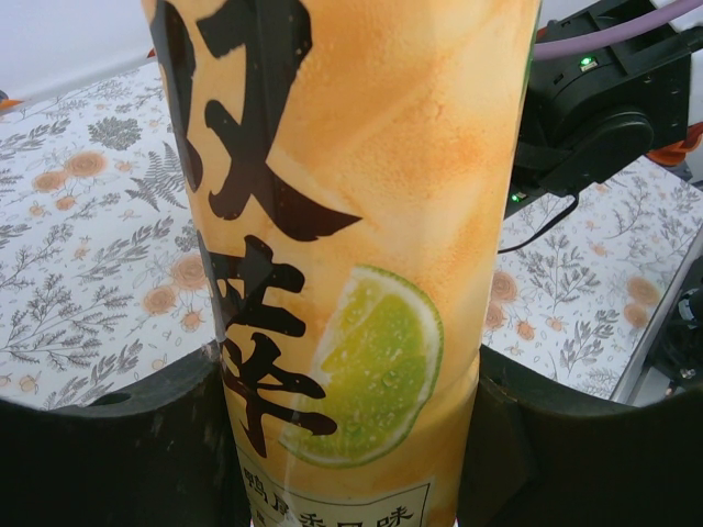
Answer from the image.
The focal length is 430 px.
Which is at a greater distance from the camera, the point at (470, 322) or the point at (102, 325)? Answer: The point at (102, 325) is further.
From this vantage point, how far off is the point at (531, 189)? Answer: Maybe 26.0cm.
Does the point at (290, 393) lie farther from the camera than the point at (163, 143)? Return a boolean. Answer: False
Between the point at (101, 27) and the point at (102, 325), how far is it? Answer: Roughly 42.5cm in a straight line.
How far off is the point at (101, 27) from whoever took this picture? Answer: The depth is 56.6cm.
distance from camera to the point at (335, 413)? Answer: About 7.2cm from the camera.
